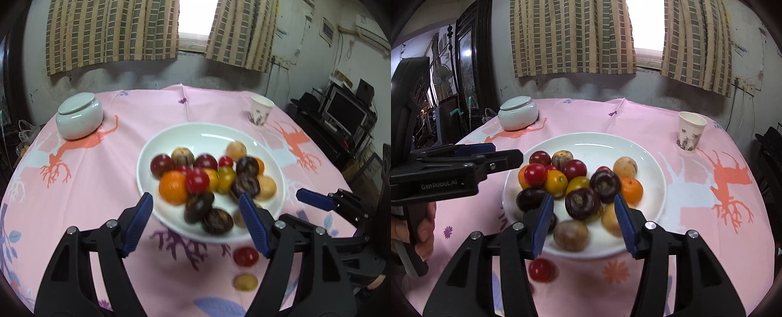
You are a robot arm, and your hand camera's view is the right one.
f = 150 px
What is the direct line distance between the white plate near (650,166) and the paper cup near (689,132)?
Answer:
13.0 cm
Going by depth from the camera, is the red tomato near (541,270) the nearer one relative to the pale lidded ceramic jar near (518,112)? Return a boolean.
Answer:
True
How far away from the viewer does the white plate near (650,166) sit?
Answer:
23.8 cm
Tell me the distance from the viewpoint to the spot at pixel (682,57).
Answer:
52.9 cm
Can you measure the pale lidded ceramic jar near (518,112) to the red tomato near (541,270)?
Answer:
40.3 cm
Does the paper cup near (689,132) or the spot at pixel (536,87) sit farther from the camera?
Answer:
The spot at pixel (536,87)
